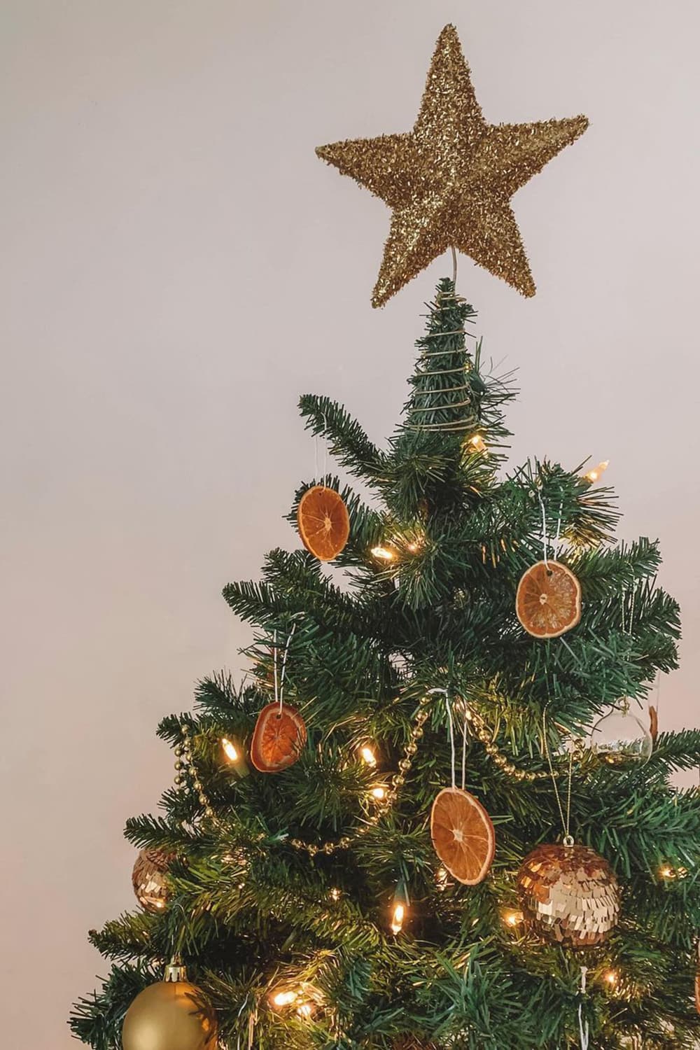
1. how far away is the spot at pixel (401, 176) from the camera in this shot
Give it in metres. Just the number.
0.921
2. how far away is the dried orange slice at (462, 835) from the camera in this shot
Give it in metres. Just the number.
0.695
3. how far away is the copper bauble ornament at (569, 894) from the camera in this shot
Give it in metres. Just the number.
0.670
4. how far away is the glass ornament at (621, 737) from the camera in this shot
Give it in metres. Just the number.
0.791
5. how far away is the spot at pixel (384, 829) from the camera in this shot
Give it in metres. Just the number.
0.745
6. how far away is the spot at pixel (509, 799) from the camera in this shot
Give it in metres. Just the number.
0.758
